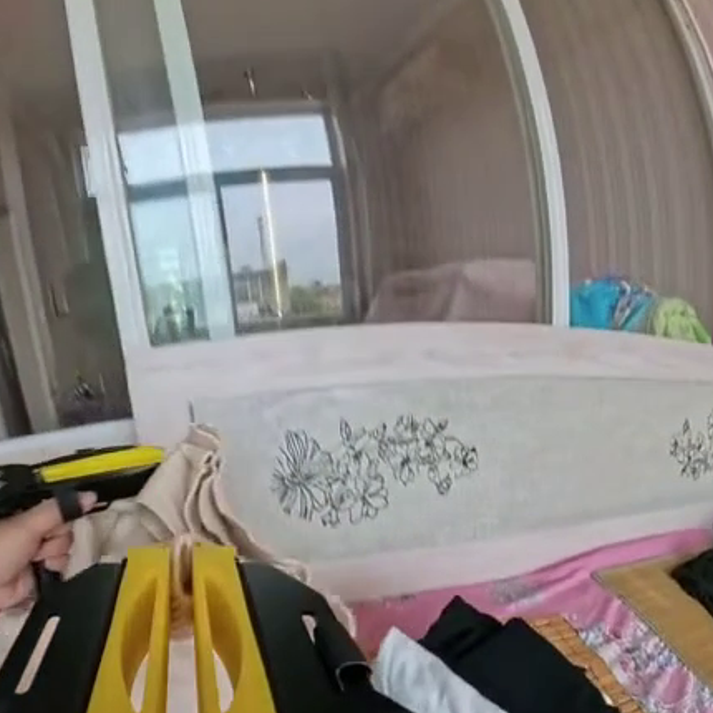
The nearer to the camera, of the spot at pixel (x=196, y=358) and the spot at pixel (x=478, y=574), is the spot at pixel (x=196, y=358).
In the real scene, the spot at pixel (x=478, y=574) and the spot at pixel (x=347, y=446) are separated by 43.4 cm, point to point.
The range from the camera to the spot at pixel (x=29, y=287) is 80.5 cm.
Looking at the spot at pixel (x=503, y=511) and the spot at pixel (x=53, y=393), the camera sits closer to the spot at pixel (x=53, y=393).
